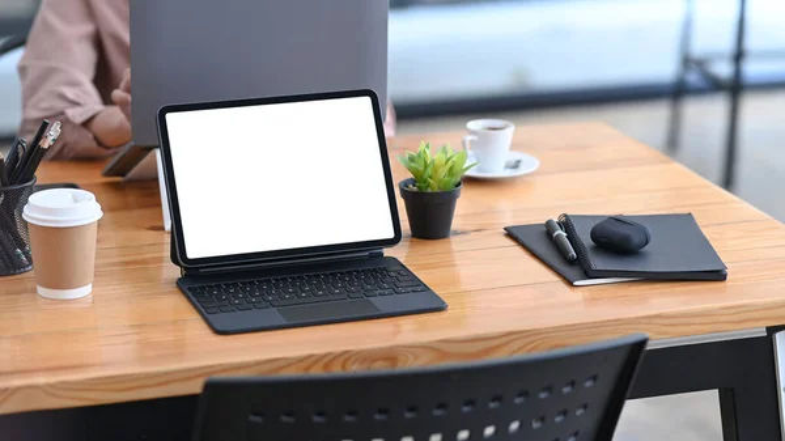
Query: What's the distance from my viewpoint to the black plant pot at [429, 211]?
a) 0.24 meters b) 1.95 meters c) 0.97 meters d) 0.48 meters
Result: b
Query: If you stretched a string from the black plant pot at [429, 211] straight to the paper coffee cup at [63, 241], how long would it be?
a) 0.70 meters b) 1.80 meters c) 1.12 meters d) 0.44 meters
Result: d
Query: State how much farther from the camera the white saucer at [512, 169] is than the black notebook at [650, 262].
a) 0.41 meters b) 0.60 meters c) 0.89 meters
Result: a
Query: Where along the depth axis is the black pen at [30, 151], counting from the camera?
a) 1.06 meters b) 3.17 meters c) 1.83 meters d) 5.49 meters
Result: c
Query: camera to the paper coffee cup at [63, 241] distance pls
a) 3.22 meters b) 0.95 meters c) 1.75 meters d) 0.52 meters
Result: c
